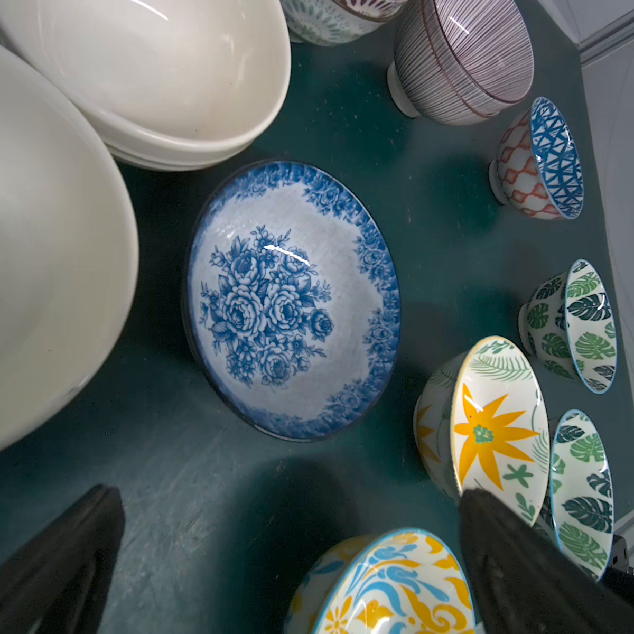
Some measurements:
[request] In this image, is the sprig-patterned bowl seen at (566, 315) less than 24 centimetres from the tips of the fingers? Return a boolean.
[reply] False
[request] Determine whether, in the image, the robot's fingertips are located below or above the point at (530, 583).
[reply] Above
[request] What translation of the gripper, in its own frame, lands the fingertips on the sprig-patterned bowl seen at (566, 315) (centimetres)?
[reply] 24.4 centimetres to the right, 5.9 centimetres down, 21.7 centimetres forward
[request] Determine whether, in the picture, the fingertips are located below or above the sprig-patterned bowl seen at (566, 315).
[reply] Below
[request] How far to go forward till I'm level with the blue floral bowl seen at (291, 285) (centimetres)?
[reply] 12.3 centimetres
